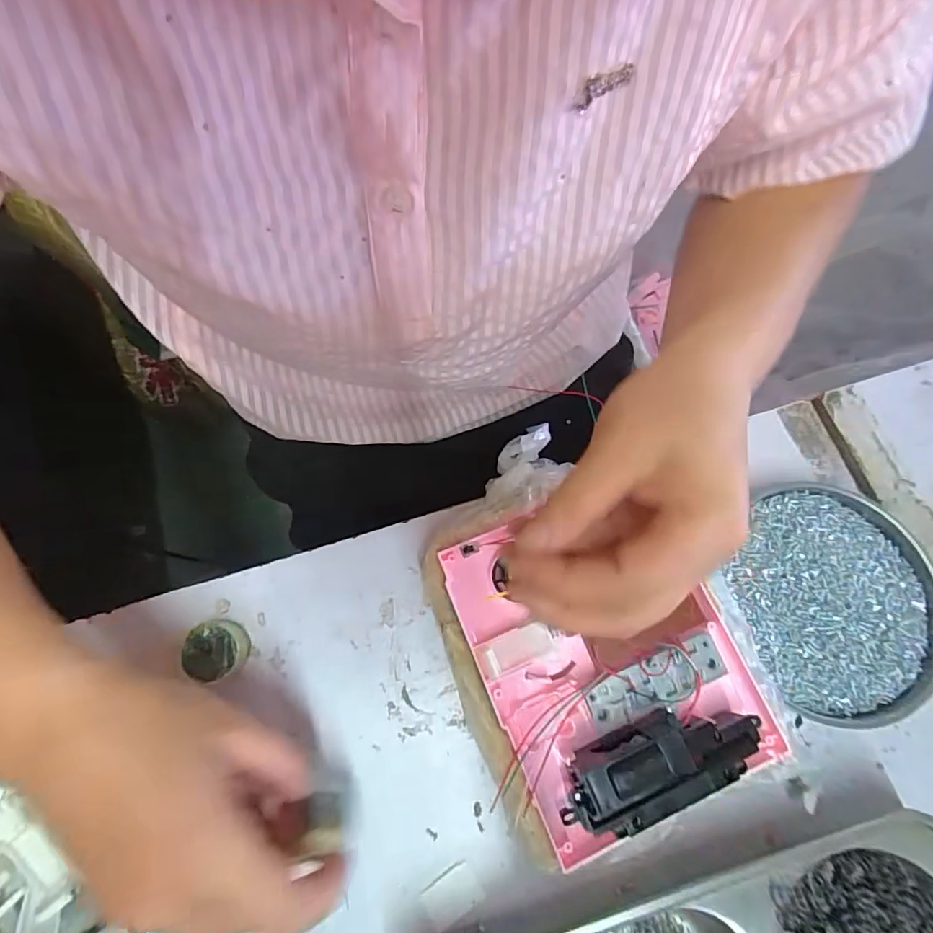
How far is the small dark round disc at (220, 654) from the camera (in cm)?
29.2
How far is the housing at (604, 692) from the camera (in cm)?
26.6
